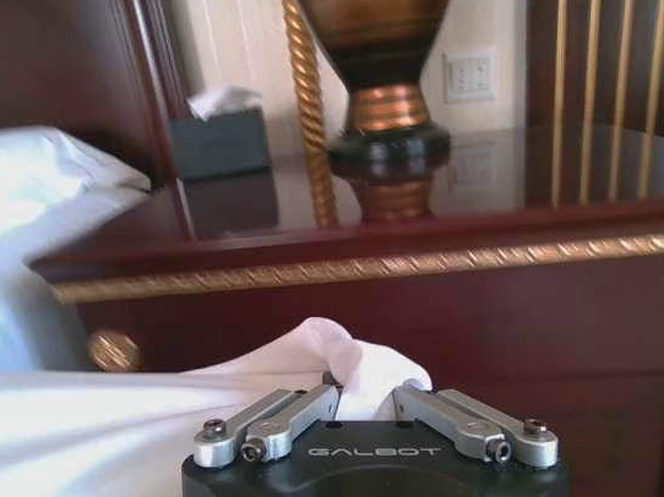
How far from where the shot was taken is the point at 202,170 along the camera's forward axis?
764mm

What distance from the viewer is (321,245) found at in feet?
1.429

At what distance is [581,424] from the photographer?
0.477 m

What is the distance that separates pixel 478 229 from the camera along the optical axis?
0.417 meters

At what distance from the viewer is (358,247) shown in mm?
433

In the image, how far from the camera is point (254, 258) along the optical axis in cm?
44.4

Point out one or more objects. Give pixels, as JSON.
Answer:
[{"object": "white duvet", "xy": [346, 345]}, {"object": "lamp", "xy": [379, 59]}]

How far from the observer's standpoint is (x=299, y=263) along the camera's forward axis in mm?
442

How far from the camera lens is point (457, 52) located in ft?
3.084
